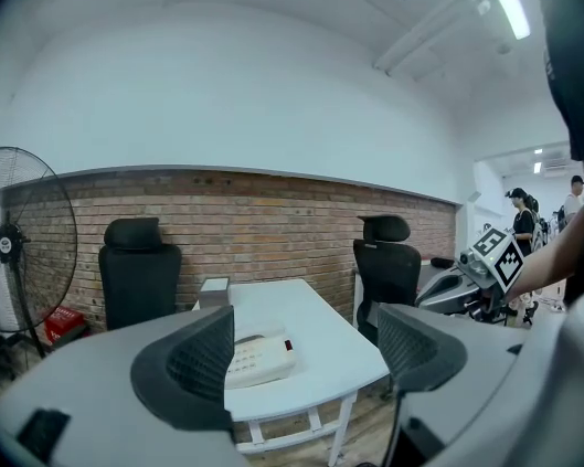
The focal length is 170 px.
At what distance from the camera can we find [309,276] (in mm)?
1193

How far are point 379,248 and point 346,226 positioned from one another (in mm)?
453

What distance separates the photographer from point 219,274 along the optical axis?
1.01 metres

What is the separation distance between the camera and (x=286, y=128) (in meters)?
0.96

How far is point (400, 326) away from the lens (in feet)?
0.21

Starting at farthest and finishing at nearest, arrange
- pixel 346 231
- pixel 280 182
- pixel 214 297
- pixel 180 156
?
pixel 346 231 > pixel 280 182 > pixel 180 156 > pixel 214 297

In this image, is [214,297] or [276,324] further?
[214,297]

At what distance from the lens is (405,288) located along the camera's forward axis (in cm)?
72.9

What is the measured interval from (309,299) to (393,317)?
0.78 m

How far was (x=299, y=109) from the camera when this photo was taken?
0.98 metres

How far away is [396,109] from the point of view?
127.3 centimetres

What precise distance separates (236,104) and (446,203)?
2.78 metres

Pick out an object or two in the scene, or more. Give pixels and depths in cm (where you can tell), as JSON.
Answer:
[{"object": "telephone", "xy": [258, 360], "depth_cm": 34.7}, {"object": "standing fan", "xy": [6, 248]}]

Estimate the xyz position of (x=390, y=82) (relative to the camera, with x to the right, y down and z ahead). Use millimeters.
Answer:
(1064, -1688, 1255)

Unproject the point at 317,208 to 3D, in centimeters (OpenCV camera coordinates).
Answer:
(18.4, -18.5, 119.4)

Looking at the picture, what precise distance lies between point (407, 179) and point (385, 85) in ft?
3.54

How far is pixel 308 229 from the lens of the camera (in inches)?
46.36
